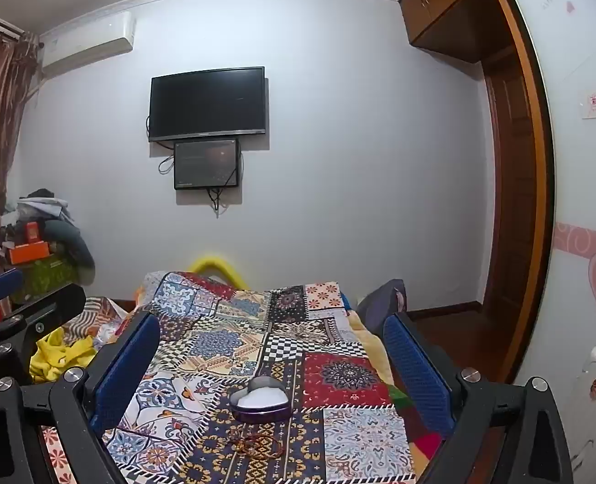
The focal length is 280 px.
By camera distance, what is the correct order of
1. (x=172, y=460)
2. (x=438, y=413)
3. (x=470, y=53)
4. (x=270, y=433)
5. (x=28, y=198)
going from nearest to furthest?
(x=438, y=413), (x=172, y=460), (x=270, y=433), (x=28, y=198), (x=470, y=53)

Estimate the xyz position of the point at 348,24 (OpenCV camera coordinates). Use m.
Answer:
(0.403, -1.512, 1.521)

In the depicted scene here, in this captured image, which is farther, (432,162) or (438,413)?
(432,162)

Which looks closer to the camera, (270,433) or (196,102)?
(270,433)

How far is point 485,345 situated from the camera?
1.533m

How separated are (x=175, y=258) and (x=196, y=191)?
17.74 inches

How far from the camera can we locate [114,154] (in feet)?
4.953

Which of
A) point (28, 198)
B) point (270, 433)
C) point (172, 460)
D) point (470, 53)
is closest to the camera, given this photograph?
point (172, 460)

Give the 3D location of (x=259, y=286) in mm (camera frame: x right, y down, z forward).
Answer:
(-243, 282, 1772)

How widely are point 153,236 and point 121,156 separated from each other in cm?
58.4

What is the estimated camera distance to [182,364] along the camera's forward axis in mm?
533

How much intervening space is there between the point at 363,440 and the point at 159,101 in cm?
184.9

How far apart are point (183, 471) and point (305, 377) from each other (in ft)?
1.007

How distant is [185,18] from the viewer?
1385 millimetres

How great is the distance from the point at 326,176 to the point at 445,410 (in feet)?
5.550

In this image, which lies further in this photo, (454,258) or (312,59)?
(454,258)

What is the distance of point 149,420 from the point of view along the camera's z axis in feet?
1.039

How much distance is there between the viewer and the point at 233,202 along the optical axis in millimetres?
1662

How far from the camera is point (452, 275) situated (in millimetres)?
1934

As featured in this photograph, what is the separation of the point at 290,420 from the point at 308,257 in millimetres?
1402

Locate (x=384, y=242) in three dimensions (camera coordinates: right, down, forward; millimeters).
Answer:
(575, 7, 1813)

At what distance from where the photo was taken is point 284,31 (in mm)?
1492

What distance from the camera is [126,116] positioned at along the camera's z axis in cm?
147.4
